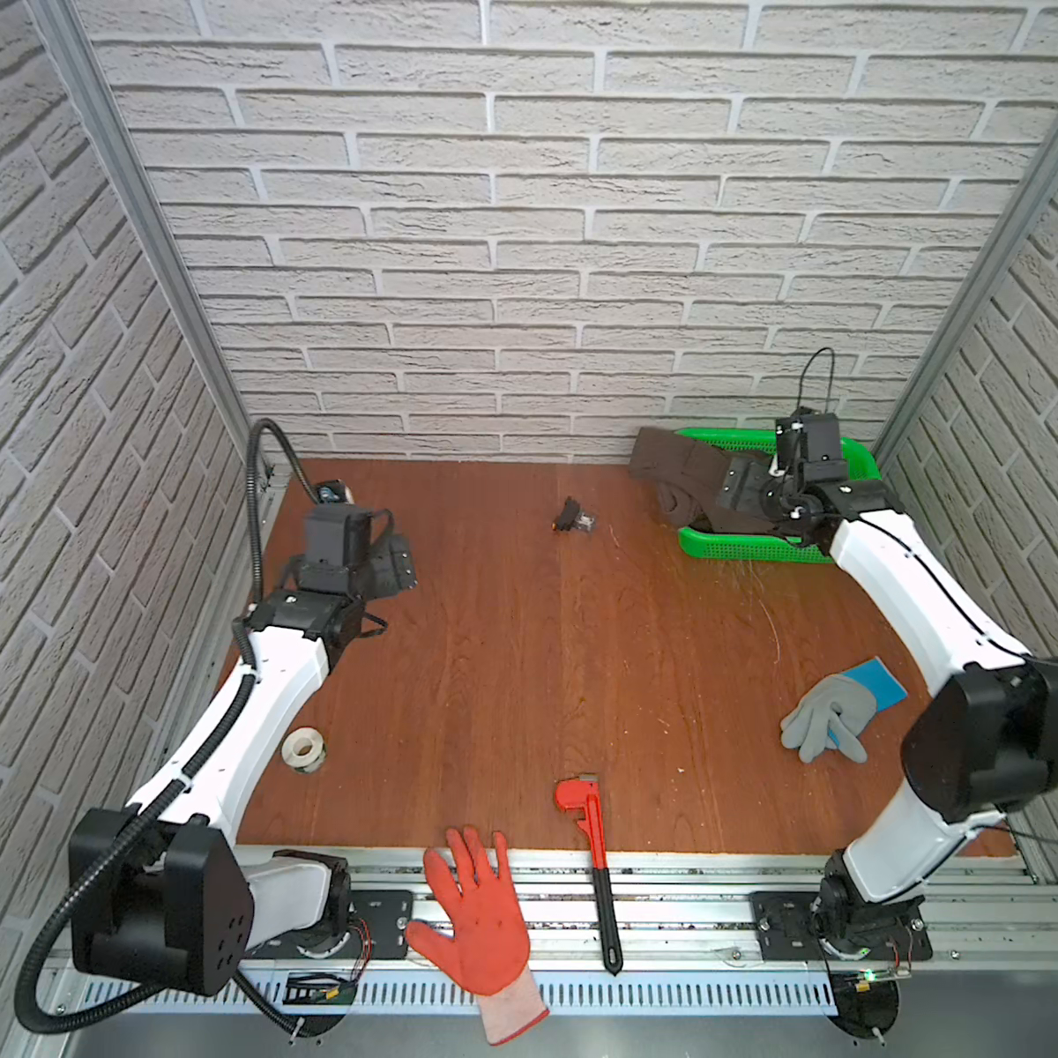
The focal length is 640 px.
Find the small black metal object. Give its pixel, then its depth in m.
(570, 517), 1.147 m
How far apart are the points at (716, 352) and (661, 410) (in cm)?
14.5
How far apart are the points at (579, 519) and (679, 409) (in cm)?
28.0
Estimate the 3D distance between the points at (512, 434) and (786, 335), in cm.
51.0
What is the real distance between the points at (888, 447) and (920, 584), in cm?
77.1
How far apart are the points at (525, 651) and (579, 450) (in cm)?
44.3
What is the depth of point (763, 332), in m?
1.064
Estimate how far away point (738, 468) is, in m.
0.824
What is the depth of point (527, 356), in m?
1.096
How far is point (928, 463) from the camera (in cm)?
112.1
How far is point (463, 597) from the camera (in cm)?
105.6
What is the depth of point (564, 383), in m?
1.136
